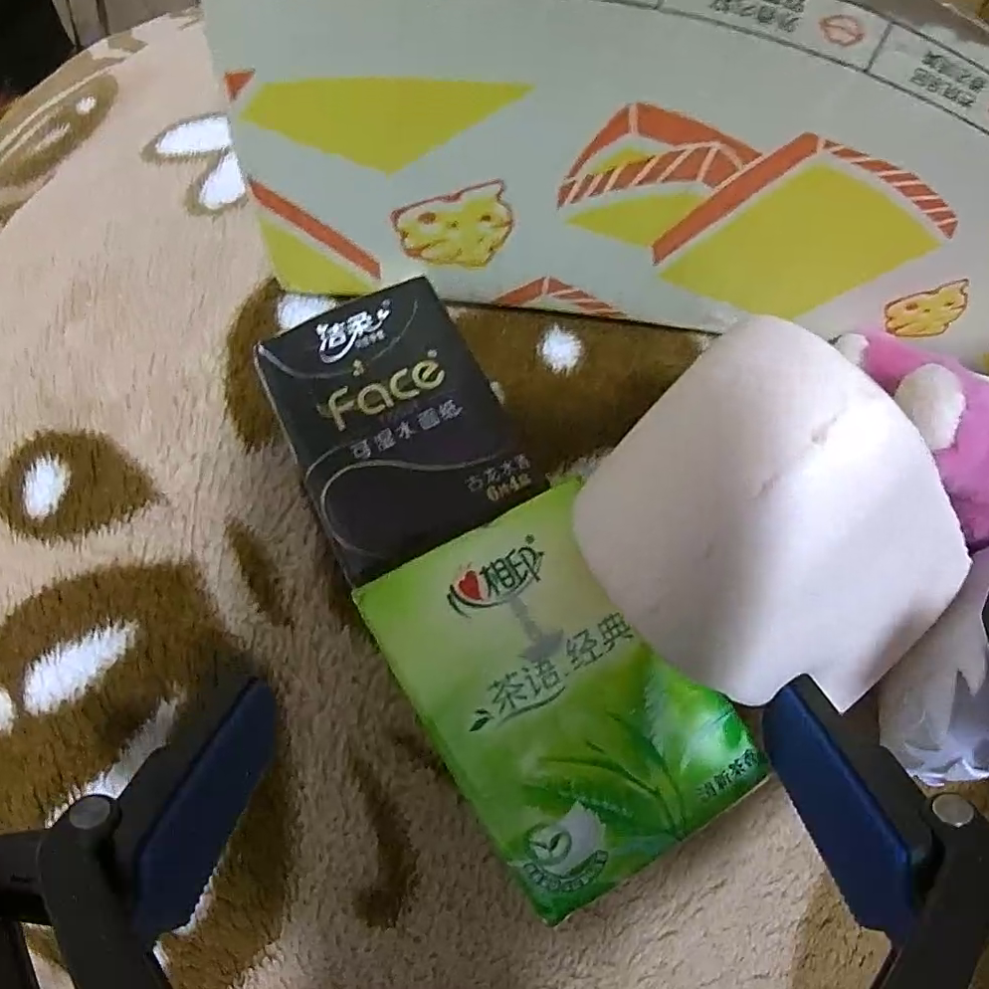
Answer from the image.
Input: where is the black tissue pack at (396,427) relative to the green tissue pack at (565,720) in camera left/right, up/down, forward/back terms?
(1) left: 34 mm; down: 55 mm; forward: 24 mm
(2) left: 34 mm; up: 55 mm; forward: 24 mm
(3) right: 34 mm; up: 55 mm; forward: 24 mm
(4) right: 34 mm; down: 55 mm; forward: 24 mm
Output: (2) left: 34 mm; up: 55 mm; forward: 24 mm
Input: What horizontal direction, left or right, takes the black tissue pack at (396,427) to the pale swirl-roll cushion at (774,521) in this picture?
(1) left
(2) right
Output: (2) right
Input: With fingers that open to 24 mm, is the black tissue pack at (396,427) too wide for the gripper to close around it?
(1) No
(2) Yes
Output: (2) Yes
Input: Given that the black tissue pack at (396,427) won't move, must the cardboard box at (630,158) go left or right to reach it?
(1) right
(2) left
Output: (2) left
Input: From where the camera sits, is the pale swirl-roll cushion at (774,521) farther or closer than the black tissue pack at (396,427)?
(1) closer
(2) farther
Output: (1) closer
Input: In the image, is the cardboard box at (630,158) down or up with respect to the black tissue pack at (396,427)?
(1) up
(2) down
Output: (1) up
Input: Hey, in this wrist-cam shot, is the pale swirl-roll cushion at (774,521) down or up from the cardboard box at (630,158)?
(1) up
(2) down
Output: (2) down
